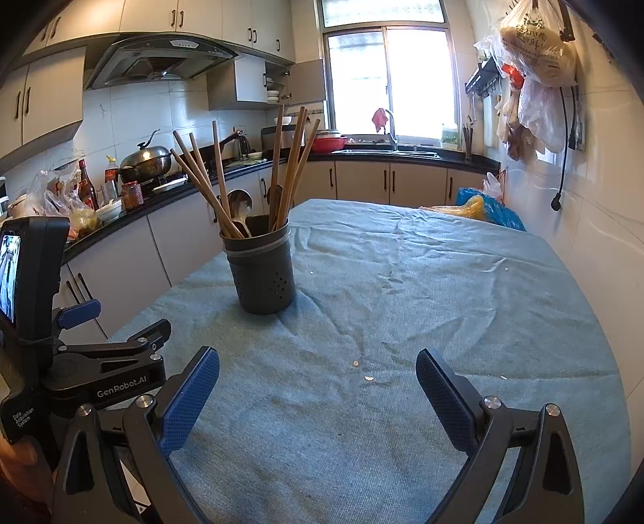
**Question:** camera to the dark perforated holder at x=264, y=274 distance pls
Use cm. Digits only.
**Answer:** 26.6

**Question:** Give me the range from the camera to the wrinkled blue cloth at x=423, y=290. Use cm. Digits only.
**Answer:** 31.4

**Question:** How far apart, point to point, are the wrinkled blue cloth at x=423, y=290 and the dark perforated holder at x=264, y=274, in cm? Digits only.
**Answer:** 20.8

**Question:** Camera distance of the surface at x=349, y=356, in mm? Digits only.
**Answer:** 234

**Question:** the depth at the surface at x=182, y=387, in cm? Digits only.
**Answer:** 7.7

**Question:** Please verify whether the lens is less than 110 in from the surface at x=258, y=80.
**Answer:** Yes

